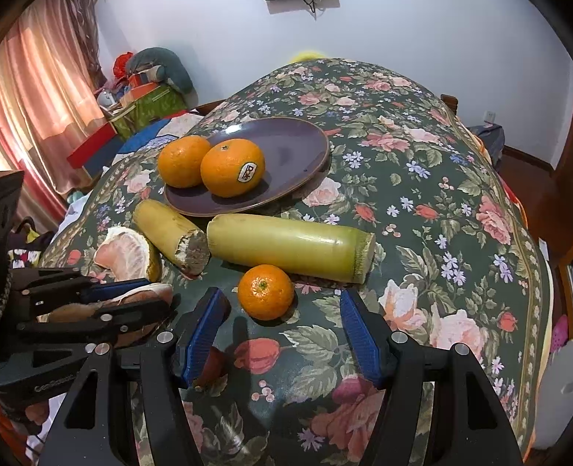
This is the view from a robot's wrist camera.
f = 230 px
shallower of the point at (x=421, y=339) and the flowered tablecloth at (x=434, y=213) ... The point at (x=421, y=339)
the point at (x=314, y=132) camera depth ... 25.4 cm
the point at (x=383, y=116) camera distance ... 29.9 cm
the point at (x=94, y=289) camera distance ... 11.5 cm
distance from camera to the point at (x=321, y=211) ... 18.5 cm
